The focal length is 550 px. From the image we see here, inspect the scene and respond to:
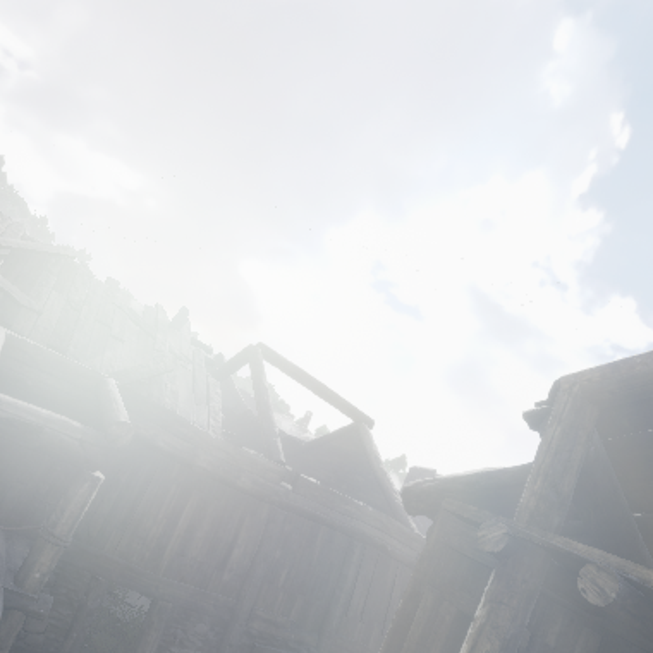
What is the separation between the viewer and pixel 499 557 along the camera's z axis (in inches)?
226

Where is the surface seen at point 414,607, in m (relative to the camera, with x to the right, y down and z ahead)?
(1.25, 4.18, 8.74)

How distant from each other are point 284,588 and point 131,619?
3.71m

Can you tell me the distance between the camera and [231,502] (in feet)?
39.5

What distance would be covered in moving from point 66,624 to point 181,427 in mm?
4045

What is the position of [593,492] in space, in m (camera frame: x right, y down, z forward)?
(2.83, 1.77, 6.44)

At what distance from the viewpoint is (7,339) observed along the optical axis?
31.4 feet

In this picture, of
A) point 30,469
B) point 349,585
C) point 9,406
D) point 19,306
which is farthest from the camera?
point 349,585

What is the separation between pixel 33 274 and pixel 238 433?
430 inches

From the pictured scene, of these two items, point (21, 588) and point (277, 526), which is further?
point (277, 526)

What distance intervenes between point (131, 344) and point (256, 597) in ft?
20.7

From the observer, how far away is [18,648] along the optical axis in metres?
9.56

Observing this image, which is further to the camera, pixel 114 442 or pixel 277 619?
pixel 277 619

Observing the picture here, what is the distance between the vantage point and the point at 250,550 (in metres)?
12.2

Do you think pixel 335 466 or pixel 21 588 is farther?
pixel 335 466

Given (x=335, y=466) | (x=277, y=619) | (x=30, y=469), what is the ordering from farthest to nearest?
(x=335, y=466), (x=277, y=619), (x=30, y=469)

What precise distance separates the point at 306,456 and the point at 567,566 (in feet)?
49.4

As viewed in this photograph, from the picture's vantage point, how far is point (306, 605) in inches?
512

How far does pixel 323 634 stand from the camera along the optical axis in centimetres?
1314

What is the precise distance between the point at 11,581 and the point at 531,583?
6.94m

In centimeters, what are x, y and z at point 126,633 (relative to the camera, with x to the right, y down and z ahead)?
(-486, 729, 1318)

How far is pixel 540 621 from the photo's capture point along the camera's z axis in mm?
7672

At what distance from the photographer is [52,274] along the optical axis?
12749 millimetres
